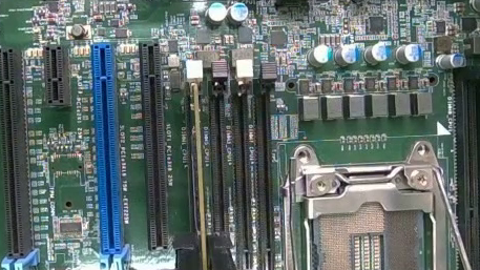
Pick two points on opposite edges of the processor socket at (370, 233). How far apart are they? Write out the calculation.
Real span: about 7.2 cm
Opposite edges: (293, 237), (447, 231)
Span in pixels = sqrt((447 - 293)^2 + (237 - 231)^2) = 154 px
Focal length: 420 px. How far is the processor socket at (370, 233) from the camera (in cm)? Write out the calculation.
Depth = focal length * real span / span in pixels = 420 * 7.2 / 154 = 19.6 cm
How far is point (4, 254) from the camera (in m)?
0.19
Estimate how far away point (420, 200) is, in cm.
18.6
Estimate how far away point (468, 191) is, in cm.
19.0
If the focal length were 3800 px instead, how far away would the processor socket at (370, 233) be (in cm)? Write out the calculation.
Depth = focal length * real span / span in pixels = 3800 * 7.2 / 154 = 177.7 cm
